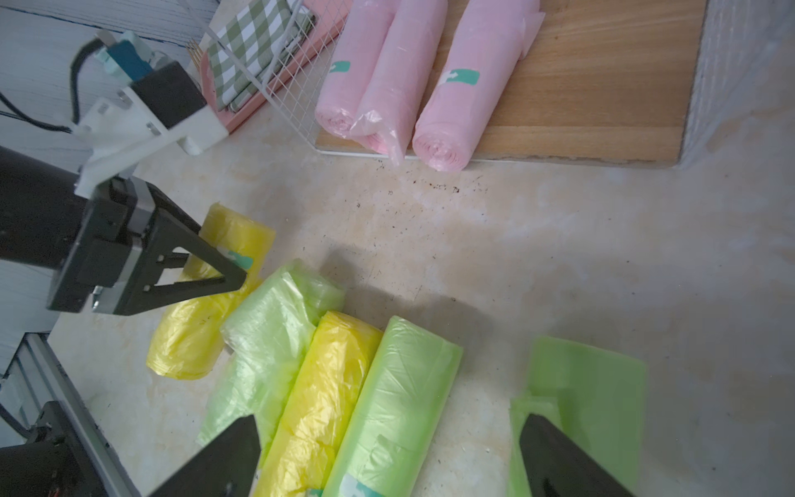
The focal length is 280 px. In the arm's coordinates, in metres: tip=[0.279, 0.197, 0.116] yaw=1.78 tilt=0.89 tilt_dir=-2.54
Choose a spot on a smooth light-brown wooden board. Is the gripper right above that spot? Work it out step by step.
Smooth light-brown wooden board: at (594, 99)
Spot straight below the gripper: (450, 401)
Error right in the image ≈ 0.106 m
Error up in the image ≈ 0.179 m
Image right, in the arm's axes = (cos(yaw), sin(yaw)) = (cos(1.78), sin(1.78)) = (-0.208, 0.978)
Image up, in the arm's axes = (-sin(yaw), cos(yaw)) = (-0.978, -0.208)
Move = error right * image right + error up * image up = 0.106 * (-0.208, 0.978) + 0.179 * (-0.978, -0.208) = (-0.197, 0.066) m
New position = tip + move = (0.279, 0.197) + (-0.197, 0.066) = (0.082, 0.263) m
Length of the move = sqrt((-0.197)^2 + 0.066^2) = 0.208 m
Lined up (within 0.02 m)? 0.208 >= 0.02, so no
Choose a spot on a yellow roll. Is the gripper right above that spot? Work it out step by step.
Yellow roll: at (321, 402)
Spot straight below the gripper: (450, 401)
Error right in the image ≈ -0.076 m
Error up in the image ≈ -0.003 m
Image right, in the arm's axes = (cos(yaw), sin(yaw)) = (cos(1.78), sin(1.78)) = (-0.208, 0.978)
Image up, in the arm's axes = (-sin(yaw), cos(yaw)) = (-0.978, -0.208)
Move = error right * image right + error up * image up = -0.076 * (-0.208, 0.978) + (-0.003) * (-0.978, -0.208) = (0.019, -0.074) m
New position = tip + move = (0.279, 0.197) + (0.019, -0.074) = (0.298, 0.123) m
Length of the move = sqrt(0.019^2 + (-0.074)^2) = 0.076 m
Lined up (within 0.02 m)? 0.076 >= 0.02, so no
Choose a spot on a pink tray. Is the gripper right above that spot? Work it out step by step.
Pink tray: at (329, 23)
Spot straight below the gripper: (450, 401)
Error right in the image ≈ -0.135 m
Error up in the image ≈ 0.405 m
Image right, in the arm's axes = (cos(yaw), sin(yaw)) = (cos(1.78), sin(1.78)) = (-0.208, 0.978)
Image up, in the arm's axes = (-sin(yaw), cos(yaw)) = (-0.978, -0.208)
Move = error right * image right + error up * image up = -0.135 * (-0.208, 0.978) + 0.405 * (-0.978, -0.208) = (-0.368, -0.216) m
New position = tip + move = (0.279, 0.197) + (-0.368, -0.216) = (-0.089, -0.019) m
Length of the move = sqrt((-0.368)^2 + (-0.216)^2) = 0.427 m
Lined up (within 0.02 m)? 0.427 >= 0.02, so no
